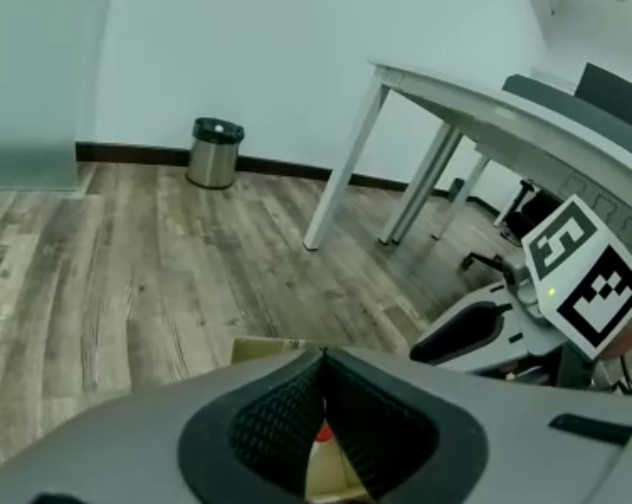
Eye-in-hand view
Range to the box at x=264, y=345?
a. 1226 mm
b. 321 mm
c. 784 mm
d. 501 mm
d. 501 mm
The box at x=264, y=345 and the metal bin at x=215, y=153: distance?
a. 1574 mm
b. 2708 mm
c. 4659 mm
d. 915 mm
d. 915 mm
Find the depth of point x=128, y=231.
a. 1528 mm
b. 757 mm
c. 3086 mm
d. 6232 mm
b. 757 mm
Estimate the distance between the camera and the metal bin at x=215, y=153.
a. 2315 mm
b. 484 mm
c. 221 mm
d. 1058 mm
d. 1058 mm
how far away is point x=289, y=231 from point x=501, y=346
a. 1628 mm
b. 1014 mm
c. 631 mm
b. 1014 mm
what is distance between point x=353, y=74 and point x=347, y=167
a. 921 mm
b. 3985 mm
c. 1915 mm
a. 921 mm
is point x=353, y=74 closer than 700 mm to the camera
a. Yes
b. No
b. No
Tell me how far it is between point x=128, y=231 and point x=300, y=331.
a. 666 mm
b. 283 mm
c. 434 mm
a. 666 mm
